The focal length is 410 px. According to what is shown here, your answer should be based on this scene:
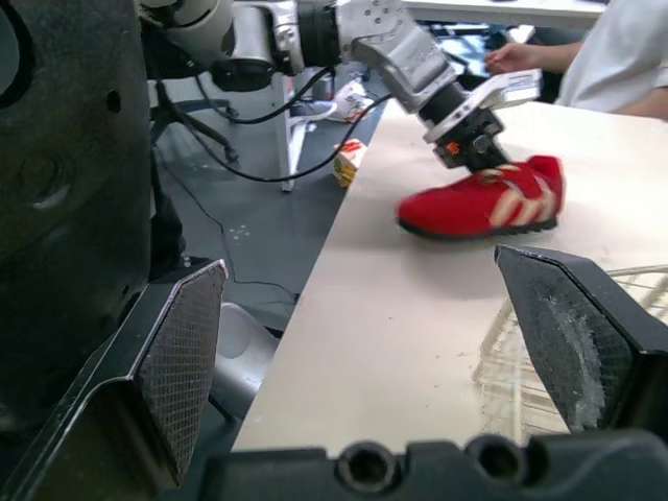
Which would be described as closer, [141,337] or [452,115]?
[141,337]

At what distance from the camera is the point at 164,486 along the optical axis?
6.8 centimetres

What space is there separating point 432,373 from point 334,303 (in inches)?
3.97

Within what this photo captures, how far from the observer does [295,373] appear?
1.026 feet

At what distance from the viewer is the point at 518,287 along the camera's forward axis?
0.096m

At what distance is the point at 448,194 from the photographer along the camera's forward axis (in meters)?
0.360

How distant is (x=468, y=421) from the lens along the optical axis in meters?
0.290

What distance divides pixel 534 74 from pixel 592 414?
0.362m

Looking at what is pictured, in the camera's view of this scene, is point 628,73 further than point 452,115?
Yes

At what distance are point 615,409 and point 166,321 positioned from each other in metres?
0.074

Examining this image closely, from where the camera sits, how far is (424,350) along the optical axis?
1.083 ft

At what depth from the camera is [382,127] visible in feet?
1.874

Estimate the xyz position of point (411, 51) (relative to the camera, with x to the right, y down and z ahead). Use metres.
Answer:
(0.065, -0.179, 0.360)

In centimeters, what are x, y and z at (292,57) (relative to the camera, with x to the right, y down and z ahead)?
(-4.3, -18.1, 37.6)

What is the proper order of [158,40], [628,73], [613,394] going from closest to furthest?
[613,394], [158,40], [628,73]

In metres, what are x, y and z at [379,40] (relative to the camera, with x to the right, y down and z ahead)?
(0.036, -0.188, 0.357)

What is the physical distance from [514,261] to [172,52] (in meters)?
0.358

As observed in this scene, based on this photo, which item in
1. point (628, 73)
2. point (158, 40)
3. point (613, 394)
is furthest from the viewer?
point (628, 73)

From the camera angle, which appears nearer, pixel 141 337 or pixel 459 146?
pixel 141 337

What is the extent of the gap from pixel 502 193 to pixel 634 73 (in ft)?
2.509

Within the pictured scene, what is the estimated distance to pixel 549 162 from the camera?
0.375 m

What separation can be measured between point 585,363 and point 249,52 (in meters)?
0.364

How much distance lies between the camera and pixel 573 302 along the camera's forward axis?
72mm
